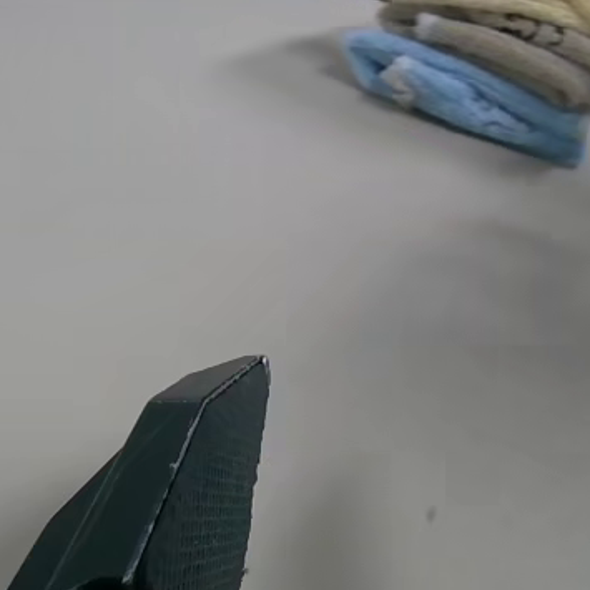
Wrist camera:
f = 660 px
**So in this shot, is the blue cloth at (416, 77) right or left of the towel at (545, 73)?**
left

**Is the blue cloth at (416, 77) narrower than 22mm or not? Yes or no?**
no

